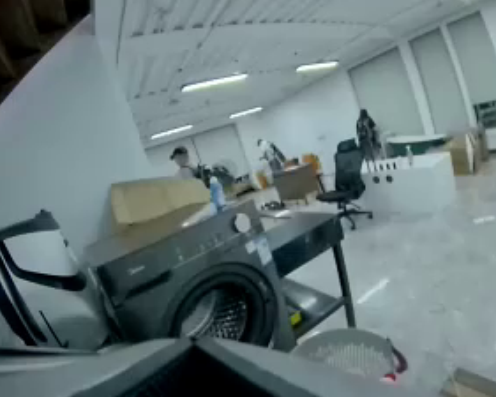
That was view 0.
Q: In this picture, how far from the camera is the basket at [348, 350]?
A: 0.91 m
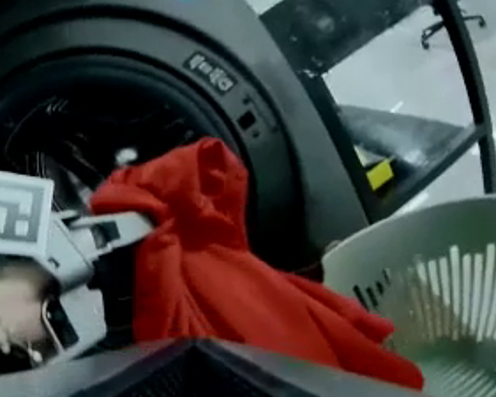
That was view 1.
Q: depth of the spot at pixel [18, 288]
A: 0.15 m
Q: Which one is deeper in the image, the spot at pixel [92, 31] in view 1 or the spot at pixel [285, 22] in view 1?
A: the spot at pixel [285, 22] in view 1
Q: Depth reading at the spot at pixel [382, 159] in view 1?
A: 0.69 m
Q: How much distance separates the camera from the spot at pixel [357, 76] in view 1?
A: 2.72 m
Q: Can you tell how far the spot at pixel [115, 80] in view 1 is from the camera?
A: 0.24 m
